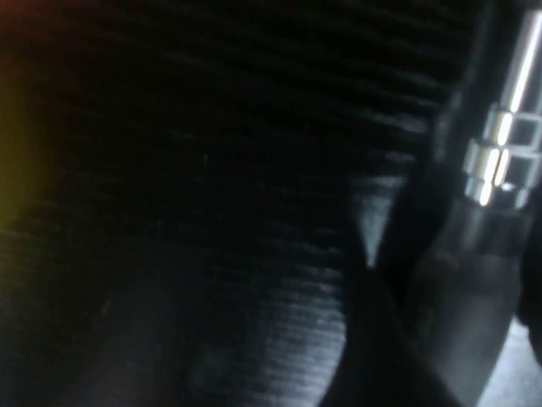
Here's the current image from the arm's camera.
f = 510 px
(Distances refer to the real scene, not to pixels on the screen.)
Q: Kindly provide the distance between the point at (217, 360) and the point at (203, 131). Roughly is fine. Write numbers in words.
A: six centimetres
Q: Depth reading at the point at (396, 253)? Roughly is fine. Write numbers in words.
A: twelve centimetres
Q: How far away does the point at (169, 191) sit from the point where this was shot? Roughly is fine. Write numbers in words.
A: eleven centimetres
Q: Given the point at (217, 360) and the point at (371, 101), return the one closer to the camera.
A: the point at (371, 101)
